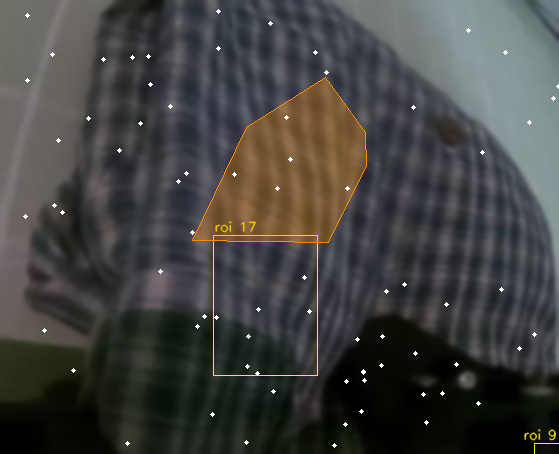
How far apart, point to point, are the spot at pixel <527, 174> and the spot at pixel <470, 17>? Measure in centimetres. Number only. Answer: 14
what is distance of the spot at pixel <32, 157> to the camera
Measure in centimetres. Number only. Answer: 15
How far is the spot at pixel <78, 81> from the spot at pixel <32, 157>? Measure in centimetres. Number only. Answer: 3
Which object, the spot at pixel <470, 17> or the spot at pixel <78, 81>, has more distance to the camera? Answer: spot at pixel <470, 17>
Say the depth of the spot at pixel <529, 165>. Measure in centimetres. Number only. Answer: 43
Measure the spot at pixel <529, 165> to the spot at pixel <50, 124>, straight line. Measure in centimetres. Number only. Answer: 40
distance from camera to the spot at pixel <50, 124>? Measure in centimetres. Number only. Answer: 16
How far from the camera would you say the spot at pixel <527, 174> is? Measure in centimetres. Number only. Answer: 42
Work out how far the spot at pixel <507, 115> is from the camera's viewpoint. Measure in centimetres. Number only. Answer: 41
